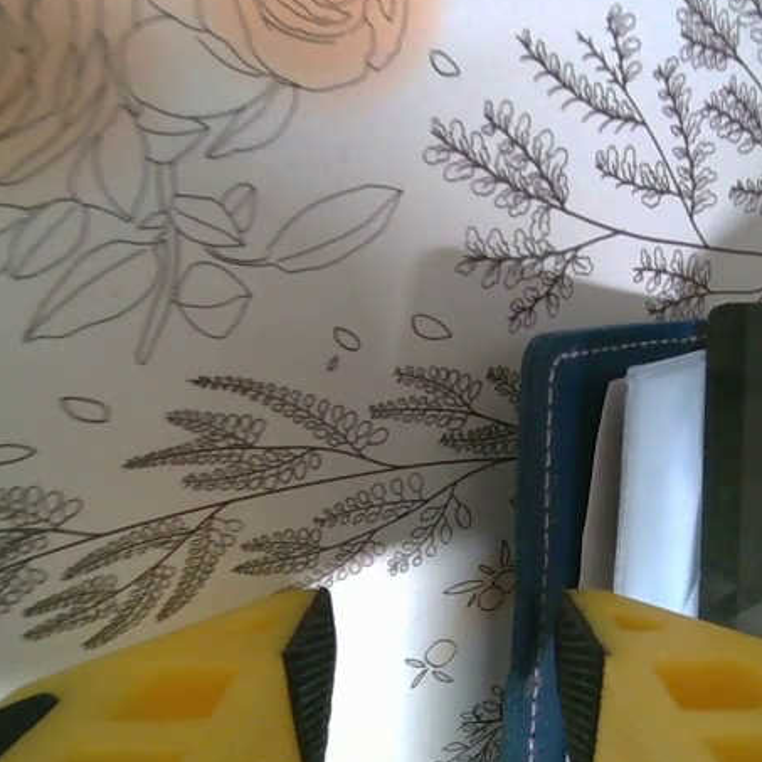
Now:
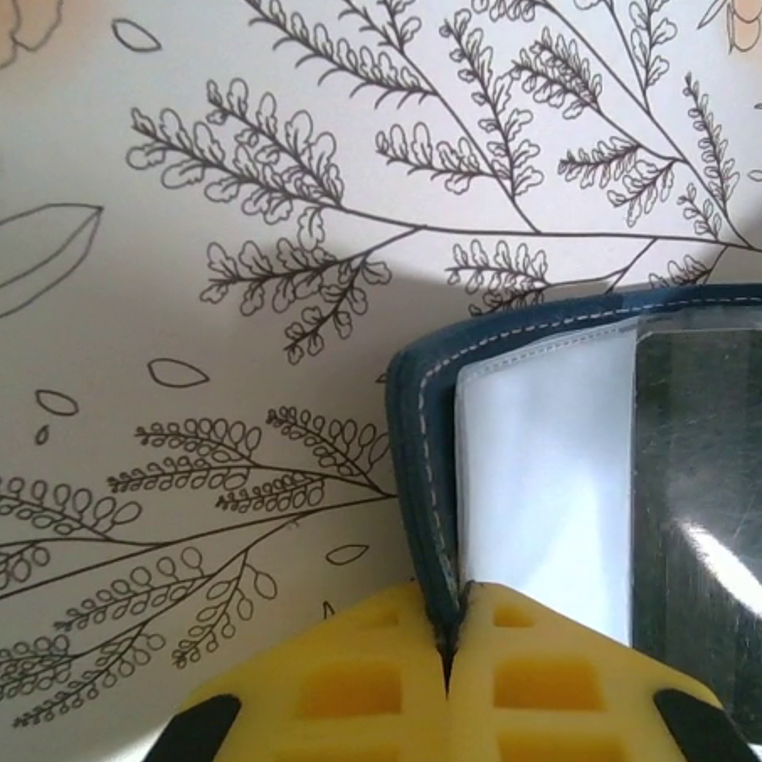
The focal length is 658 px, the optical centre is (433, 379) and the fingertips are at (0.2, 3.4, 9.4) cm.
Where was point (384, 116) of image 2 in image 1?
[604, 139]
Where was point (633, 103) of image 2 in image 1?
out of view
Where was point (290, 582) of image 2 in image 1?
[481, 517]
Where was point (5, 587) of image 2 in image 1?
[288, 482]
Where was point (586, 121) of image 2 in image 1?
[755, 156]
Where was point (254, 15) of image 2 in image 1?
[525, 53]
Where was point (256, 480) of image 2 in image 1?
[471, 425]
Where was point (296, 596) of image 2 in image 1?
[484, 530]
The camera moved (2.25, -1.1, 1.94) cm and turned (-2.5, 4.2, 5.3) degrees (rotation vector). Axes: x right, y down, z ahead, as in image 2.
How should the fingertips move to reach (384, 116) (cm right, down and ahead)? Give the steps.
In image 1: (604, 139)
Lens distortion: small
With the camera's turn undone = (604, 139) rotated by (2.5, -4.2, -5.3) degrees = (532, 97)
Disparity in x = 532 − 384 = 148 px
Pixels from centre = 532 − 433 = 99 px
Depth = (focal length × move right − pixels from centre × move ahead) / disparity = (658 × 2.25 − 99 × 1.94) / 148 = (1480.5 − 192.06) / 148 = 1288.44 / 148 = 8.7 cm
Right of the camera = (x − centre x) × depth / focal length = (384 − 433) × 8.7 / 658 = -0.6 cm
Down from the camera = (y − centre y) × depth / focal length = (116 − 379) × 8.7 / 658 = -3.5 cm
From the fingertips = (right, down, depth) − fingertips = (-0.6, -3.5, 8.7) − (0.2, 3.4, 9.4) = (-0.8, -6.9, -0.7) cm
Would the fingertips close on that exact spot? no
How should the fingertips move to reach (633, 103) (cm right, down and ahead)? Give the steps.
In image 1: out of view, so can't triangulate
Depth by eye ≈ 10.6 cm
Right of the camera = (x − centre x) × depth / focal length = (633 − 433) × 10.6 / 658 = 3.2 cm
Down from the camera = (y − centre y) × depth / focal length = (103 − 379) × 10.6 / 658 = -4.4 cm
From the fingertips = (right, down, depth) − fingertips = (3.2, -4.4, 10.6) − (0.2, 3.4, 9.4) = (3.0, -7.8, 1.2) cm
Would the fingertips close on that exact spot? no
